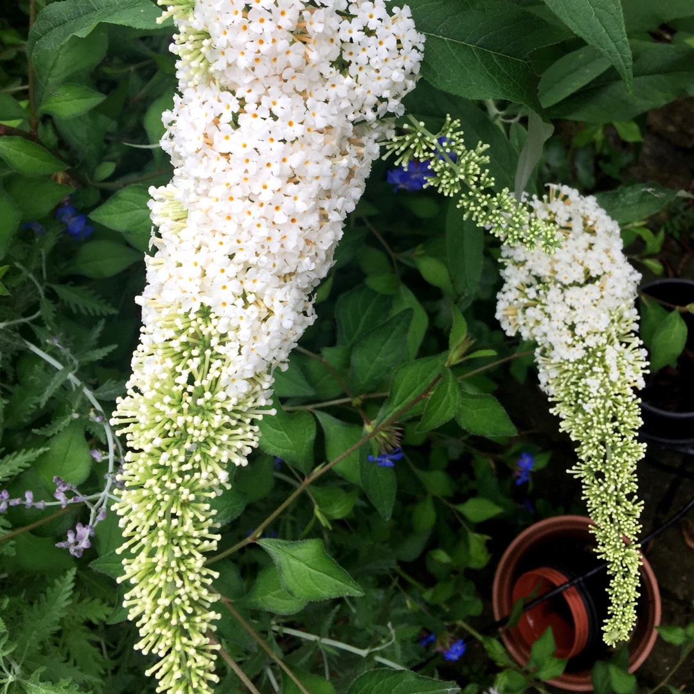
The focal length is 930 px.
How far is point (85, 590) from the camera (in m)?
0.520
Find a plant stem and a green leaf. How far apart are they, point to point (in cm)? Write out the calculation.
Plant stem: pixel (319, 473), depth ≈ 46.7 cm
Green leaf: pixel (309, 570), depth ≈ 42.9 cm
Offset in the image plane ≈ 4.0 cm
Depth offset = 46.7 - 42.9 = 3.8 cm
Total distance = √(offset in the image plane² + depth offset²) = √(4.0² + 3.8²) = 5.5 cm
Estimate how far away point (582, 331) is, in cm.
48.4
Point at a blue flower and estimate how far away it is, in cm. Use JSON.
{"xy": [409, 176], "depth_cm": 57.1}
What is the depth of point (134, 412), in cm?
38.9
